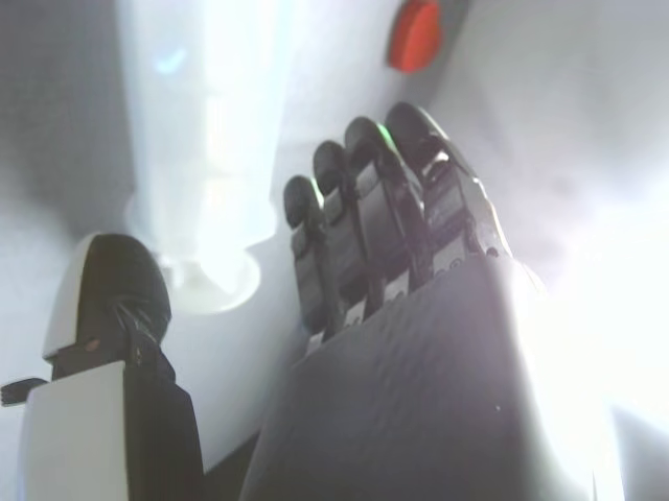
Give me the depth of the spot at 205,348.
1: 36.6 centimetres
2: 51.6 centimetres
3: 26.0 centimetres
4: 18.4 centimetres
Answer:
1
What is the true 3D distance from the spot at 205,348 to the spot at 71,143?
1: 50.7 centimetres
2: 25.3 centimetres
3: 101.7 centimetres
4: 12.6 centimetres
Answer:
2
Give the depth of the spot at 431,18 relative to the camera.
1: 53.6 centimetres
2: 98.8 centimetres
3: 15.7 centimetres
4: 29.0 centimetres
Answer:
4
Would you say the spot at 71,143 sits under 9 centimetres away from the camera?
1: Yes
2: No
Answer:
2
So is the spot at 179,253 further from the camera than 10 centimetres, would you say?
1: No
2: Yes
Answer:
2
